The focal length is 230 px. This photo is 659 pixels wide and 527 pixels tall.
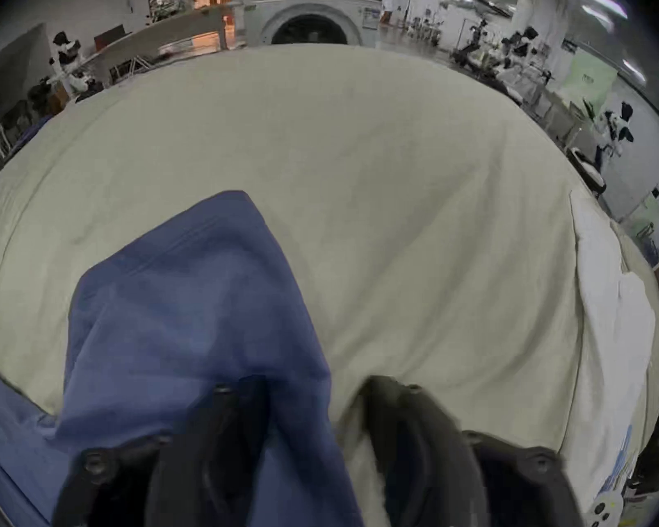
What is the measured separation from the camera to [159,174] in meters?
0.145

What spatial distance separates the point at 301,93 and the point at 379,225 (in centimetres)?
17.2

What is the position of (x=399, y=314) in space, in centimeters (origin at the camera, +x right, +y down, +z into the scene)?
(3.8, 2.8, 12.2)

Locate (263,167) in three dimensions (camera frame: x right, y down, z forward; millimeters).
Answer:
(-46, -69, 153)

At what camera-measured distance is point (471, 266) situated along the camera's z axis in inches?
5.17

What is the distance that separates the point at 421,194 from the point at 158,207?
18.6cm

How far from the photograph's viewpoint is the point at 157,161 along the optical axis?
15.2cm

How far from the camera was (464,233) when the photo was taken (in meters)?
0.143

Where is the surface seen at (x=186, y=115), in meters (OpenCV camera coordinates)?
(-0.141, -0.153, 0.176)

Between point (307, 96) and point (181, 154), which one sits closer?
point (181, 154)

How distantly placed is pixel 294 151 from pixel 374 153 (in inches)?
2.46

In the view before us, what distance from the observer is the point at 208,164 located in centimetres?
15.0

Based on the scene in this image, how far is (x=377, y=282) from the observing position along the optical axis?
0.398 ft

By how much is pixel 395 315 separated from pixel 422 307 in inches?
0.60

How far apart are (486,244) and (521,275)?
0.122ft

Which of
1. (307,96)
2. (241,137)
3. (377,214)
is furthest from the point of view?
(307,96)

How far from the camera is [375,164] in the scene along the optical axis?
0.164 metres

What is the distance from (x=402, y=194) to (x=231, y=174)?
0.393 ft

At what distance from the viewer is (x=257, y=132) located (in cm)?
16.9

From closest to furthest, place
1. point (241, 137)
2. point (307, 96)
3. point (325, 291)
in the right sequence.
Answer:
point (325, 291) → point (241, 137) → point (307, 96)

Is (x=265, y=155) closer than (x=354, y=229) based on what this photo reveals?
No

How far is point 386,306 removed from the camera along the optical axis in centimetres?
12.2

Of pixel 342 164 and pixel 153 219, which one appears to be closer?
pixel 153 219
